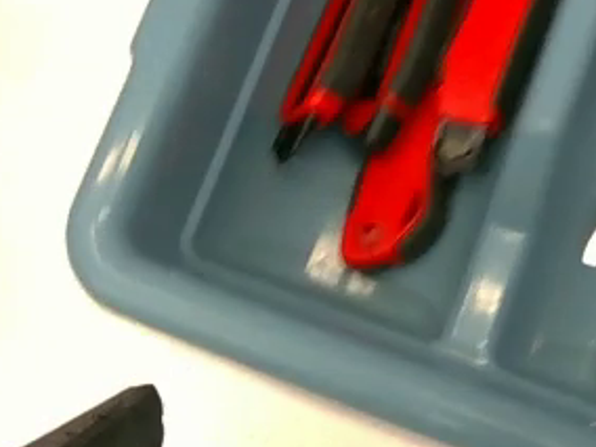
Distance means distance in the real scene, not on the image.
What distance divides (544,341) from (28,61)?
269 millimetres

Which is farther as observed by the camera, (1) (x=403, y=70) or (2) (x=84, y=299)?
(2) (x=84, y=299)

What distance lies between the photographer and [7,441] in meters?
0.372

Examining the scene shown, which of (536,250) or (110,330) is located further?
(110,330)

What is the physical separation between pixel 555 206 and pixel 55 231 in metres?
0.222

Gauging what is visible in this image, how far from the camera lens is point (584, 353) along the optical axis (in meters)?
0.311

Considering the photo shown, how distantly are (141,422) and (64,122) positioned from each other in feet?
0.915

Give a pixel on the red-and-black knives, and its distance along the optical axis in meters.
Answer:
(437,43), 0.323 meters

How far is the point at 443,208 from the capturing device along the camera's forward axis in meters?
0.326

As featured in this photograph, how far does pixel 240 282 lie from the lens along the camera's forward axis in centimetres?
30.0

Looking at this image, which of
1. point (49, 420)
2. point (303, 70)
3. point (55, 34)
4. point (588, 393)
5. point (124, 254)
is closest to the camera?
point (124, 254)

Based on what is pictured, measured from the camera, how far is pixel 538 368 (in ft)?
1.023

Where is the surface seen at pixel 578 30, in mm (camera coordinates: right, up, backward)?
(94, 65, -271)

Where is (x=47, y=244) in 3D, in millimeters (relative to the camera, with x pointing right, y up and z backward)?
(-111, -10, -387)

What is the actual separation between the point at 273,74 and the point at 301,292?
87mm

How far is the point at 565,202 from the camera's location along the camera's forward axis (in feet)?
1.009

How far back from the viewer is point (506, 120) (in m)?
0.307

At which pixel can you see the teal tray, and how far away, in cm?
[154,242], 29.5 cm

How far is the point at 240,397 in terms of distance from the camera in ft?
1.150
